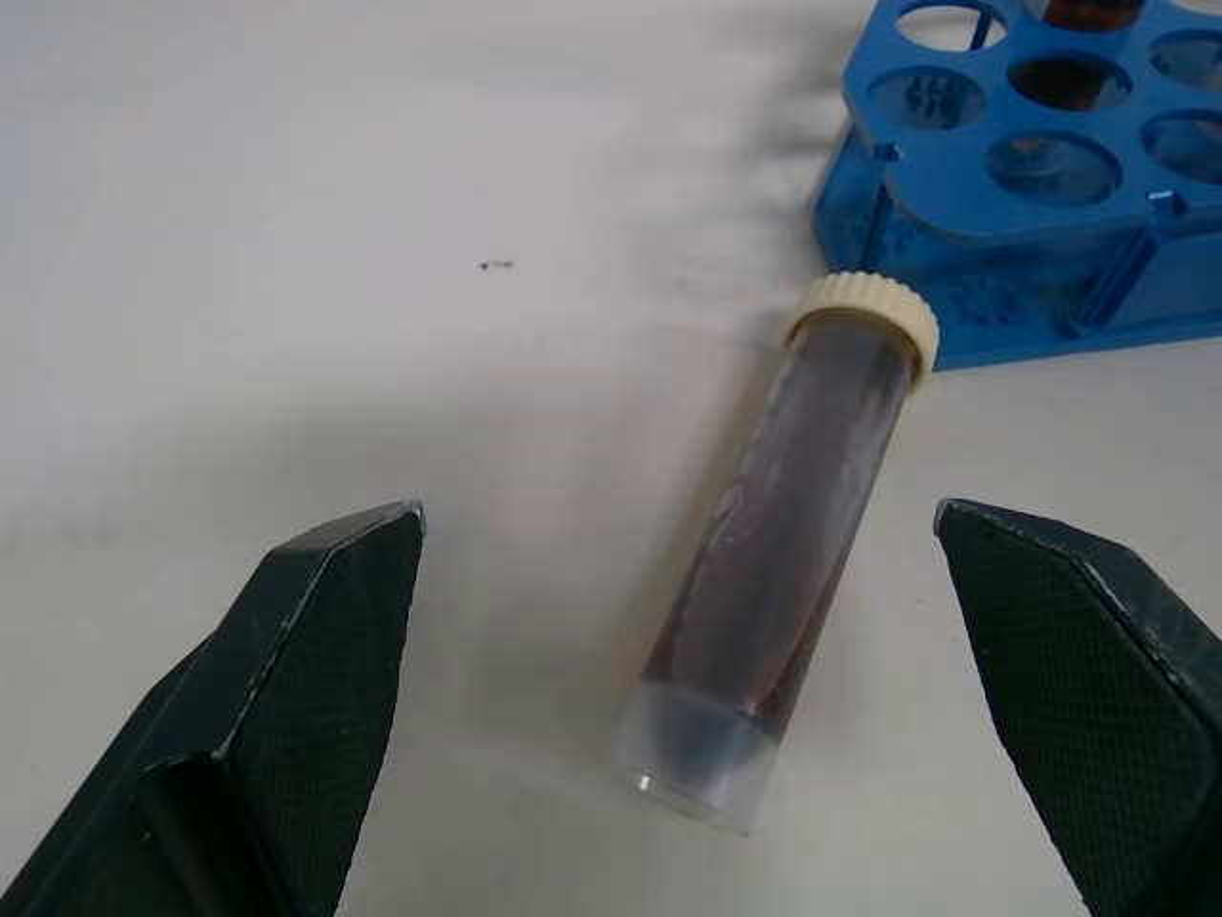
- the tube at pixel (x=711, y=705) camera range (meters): 0.125
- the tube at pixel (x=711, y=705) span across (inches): 1.0
